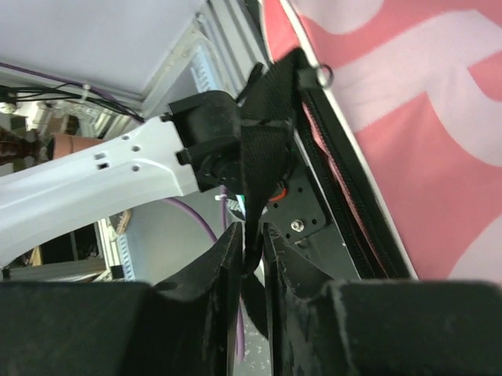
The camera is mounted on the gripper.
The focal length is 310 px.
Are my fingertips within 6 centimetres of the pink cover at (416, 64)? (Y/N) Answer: N
